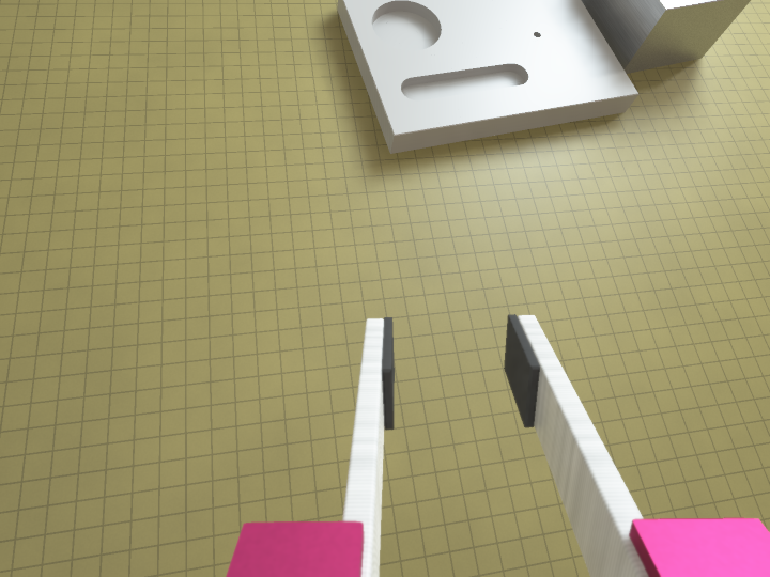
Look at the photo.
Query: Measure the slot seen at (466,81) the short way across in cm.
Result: 1.8
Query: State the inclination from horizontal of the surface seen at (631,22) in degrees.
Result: 90
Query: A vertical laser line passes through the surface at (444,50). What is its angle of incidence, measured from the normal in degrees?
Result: 0
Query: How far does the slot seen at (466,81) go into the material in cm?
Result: 0.7
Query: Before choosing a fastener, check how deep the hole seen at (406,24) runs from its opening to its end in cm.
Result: 0.8
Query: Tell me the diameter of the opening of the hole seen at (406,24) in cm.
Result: 4.5
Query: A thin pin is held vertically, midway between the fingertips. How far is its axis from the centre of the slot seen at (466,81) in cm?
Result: 20.9
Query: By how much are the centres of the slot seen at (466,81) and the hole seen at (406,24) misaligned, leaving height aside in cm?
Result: 5.6
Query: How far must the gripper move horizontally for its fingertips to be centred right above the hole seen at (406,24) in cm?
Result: 24.7
